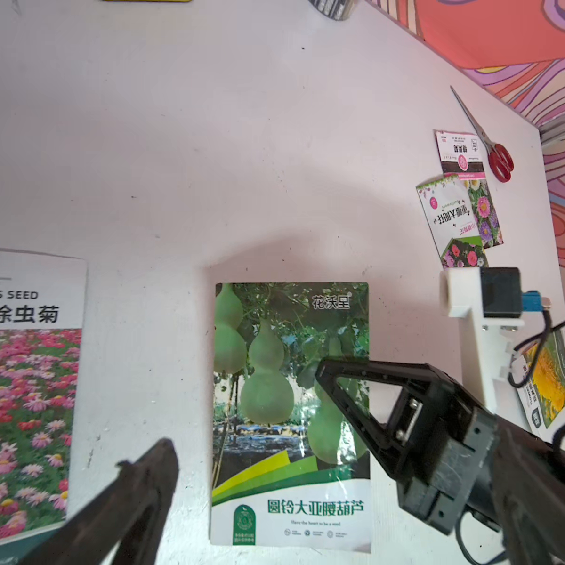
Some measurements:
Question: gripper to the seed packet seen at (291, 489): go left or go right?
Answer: left

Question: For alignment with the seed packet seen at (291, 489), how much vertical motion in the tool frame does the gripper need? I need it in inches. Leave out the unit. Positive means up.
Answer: -5.4

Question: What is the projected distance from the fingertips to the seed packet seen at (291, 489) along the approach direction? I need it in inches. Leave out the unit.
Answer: 2.9

